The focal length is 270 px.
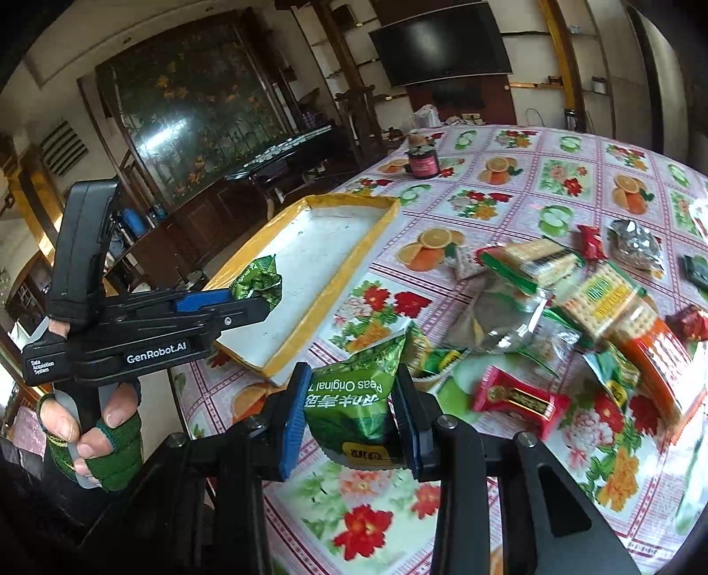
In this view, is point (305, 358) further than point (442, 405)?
Yes

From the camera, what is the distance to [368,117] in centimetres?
149.1

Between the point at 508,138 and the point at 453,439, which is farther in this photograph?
the point at 508,138

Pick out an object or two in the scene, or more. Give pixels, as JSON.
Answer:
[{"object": "tray", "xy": [345, 256]}]

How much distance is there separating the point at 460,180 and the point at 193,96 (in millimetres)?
3248

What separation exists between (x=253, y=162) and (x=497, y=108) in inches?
83.63

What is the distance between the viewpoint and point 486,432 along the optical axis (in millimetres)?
151

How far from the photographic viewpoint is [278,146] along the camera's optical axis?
1.909 metres

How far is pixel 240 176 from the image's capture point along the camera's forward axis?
168.0 centimetres

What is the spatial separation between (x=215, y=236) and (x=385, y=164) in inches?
104.85

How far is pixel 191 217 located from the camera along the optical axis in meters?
2.449

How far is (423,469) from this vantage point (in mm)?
65

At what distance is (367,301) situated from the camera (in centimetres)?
28.4

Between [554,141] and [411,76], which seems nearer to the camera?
[554,141]

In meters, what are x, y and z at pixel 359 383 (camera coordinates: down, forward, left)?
(0.034, 0.105, -0.003)

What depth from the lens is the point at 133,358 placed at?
0.095 m

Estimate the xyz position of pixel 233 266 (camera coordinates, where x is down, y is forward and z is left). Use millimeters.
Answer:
(-47, 370, 170)
